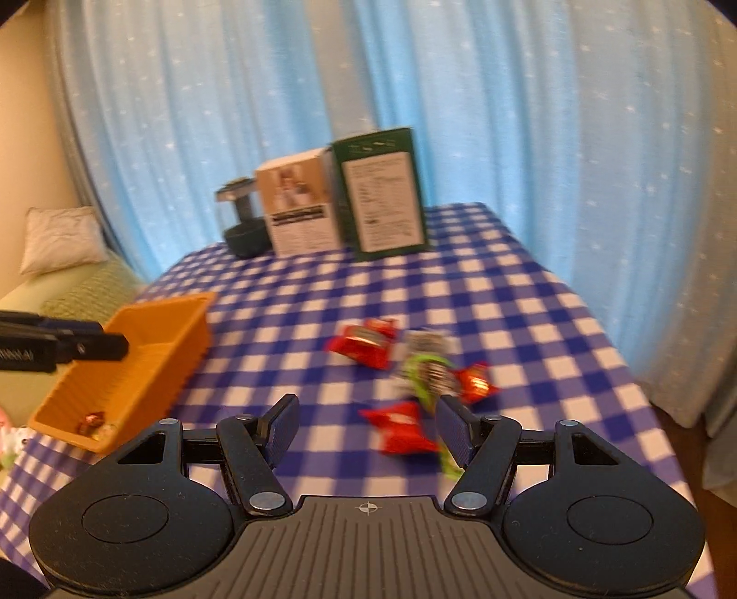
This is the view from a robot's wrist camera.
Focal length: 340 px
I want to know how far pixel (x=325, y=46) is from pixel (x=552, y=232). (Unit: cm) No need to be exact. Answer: about 70 cm
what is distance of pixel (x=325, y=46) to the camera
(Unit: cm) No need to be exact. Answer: about 58 cm
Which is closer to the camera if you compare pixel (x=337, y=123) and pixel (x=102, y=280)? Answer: pixel (x=337, y=123)
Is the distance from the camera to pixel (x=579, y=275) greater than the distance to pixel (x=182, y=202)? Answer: nope
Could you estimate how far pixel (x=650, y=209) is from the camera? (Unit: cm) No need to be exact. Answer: about 59 cm
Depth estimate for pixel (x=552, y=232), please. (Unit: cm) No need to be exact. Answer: about 75 cm
